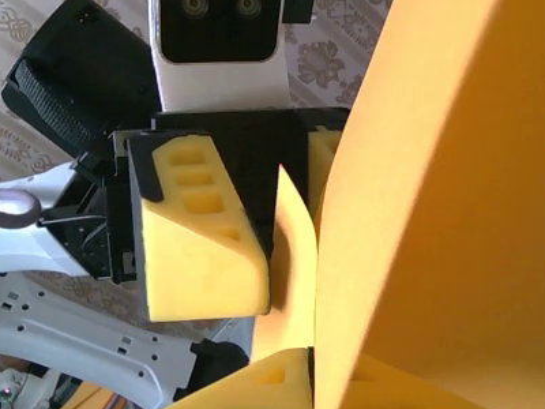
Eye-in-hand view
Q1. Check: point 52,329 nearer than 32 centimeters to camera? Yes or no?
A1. no

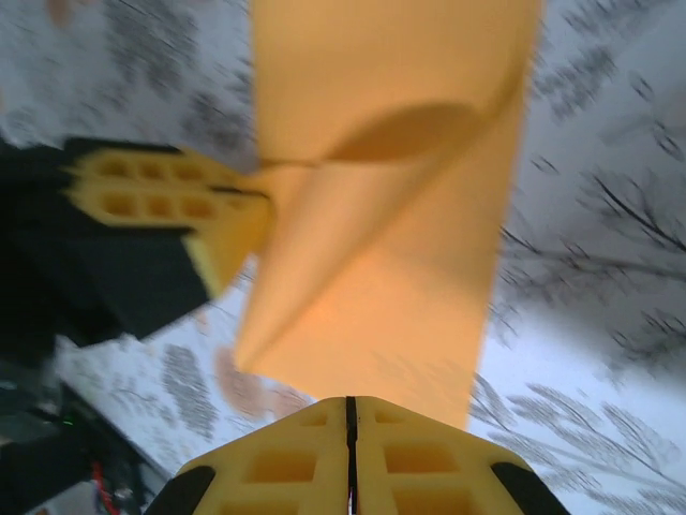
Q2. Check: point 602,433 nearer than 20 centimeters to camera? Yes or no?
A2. yes

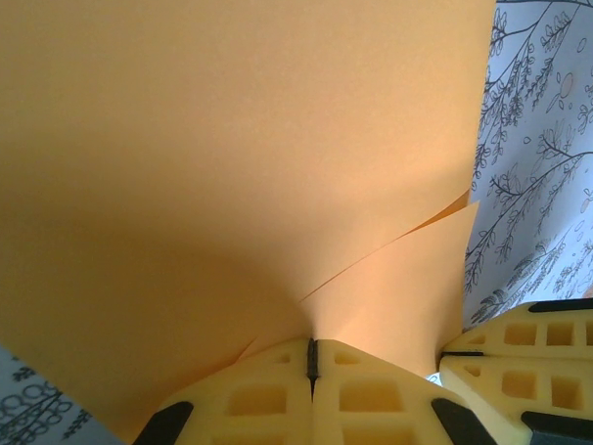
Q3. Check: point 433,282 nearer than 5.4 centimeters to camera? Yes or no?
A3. no

